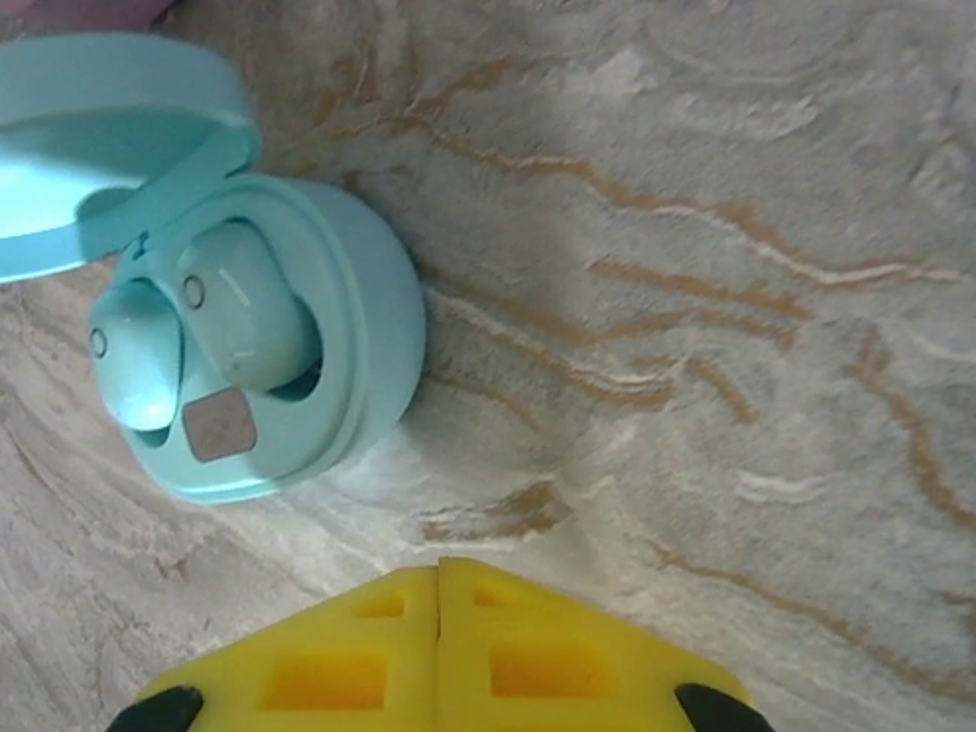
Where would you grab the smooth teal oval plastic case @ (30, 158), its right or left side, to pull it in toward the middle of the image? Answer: right
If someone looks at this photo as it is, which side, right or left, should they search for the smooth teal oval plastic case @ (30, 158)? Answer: left
